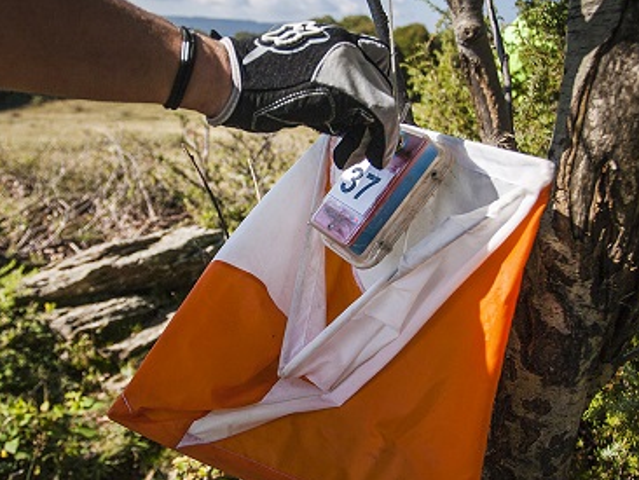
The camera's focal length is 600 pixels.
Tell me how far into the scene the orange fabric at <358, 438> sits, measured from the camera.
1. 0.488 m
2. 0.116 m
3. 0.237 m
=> 1. 0.488 m
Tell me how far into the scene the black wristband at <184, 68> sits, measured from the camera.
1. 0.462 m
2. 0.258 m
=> 1. 0.462 m
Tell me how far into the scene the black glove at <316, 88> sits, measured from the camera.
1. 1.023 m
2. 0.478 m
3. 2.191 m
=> 2. 0.478 m
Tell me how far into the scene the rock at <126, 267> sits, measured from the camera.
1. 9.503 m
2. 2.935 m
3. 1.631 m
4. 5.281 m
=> 3. 1.631 m
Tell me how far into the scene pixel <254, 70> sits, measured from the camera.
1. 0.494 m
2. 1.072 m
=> 1. 0.494 m
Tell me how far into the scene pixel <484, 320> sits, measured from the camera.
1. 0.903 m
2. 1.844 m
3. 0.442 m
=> 3. 0.442 m
